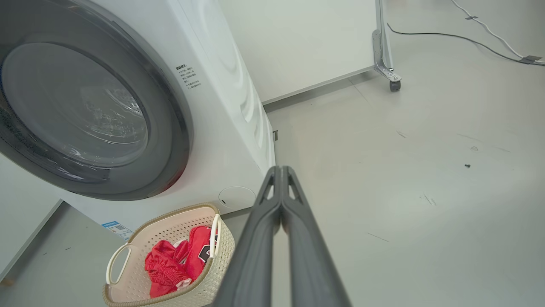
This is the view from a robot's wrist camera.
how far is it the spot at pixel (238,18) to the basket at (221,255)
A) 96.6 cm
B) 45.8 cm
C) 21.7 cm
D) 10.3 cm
A)
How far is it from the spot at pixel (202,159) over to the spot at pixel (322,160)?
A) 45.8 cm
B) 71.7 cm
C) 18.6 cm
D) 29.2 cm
A)
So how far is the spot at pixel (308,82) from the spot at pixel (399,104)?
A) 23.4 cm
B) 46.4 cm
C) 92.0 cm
B)
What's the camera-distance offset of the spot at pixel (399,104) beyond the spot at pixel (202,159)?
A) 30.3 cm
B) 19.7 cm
A)
